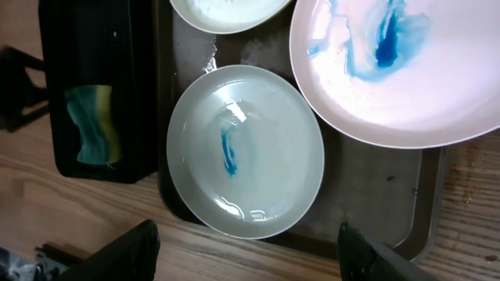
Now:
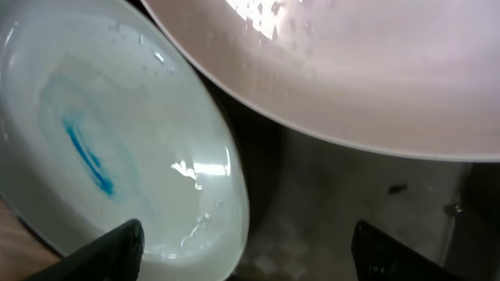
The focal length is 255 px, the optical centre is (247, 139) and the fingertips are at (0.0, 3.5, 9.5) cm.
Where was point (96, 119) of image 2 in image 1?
[243, 132]
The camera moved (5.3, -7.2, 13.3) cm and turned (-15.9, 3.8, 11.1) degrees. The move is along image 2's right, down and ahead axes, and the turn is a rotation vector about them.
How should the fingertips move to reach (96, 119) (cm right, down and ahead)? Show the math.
Match in image 1: (243, 132)
Lens distortion: small
Corrected for the turn = (243, 132) rotated by (15.9, -3.8, -11.1) degrees = (217, 62)
Disparity in x = 217 - 96 = 121 px
Pixels from centre = 217 - 247 = -30 px
Depth = (focal length * move right - pixels from centre * move ahead) / disparity = (255 * 5.3 - (-30) * 13.3) / 121 = (1351.5 - (-399)) / 121 = 1750.5 / 121 = 14.5 cm
Right of the camera = (x - centre x) * depth / focal length = (96 - 247) * 14.5 / 255 = -8.6 cm
Down from the camera = (y - centre y) * depth / focal length = (119 - 139) * 14.5 / 255 = -1.1 cm
From the fingertips = (right, down, depth) - fingertips = (-8.6, -1.1, 14.5) - (0.0, 3.5, 9.5) = (-8.6, -4.6, 5.0) cm
Is that point where the fingertips would close? no
